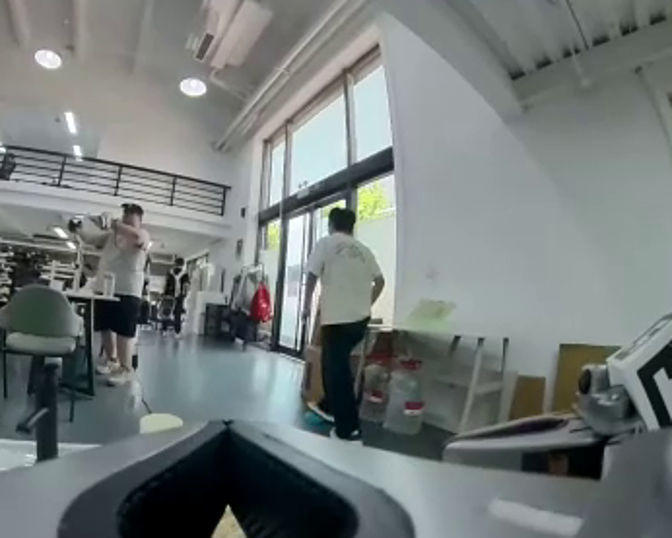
depth reading for the chair at (35,329)	0.94 m
the chair at (35,329)–pixel (331,243) distance	1.88 m
z offset pixel (340,119) from pixel (331,243)	2.49 m
camera range to pixel (133,416)	1.41 m
